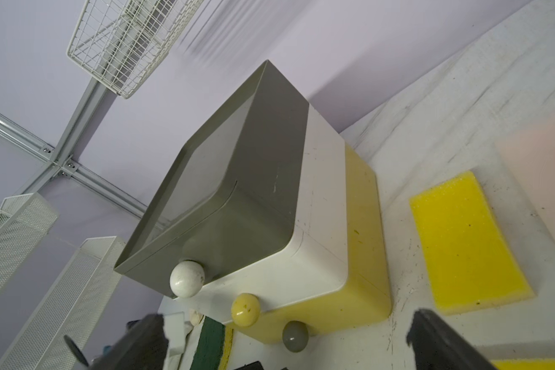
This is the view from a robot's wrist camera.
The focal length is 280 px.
The white knob has a width of 3 cm.
In camera coordinates, the white knob has a depth of 23 cm.
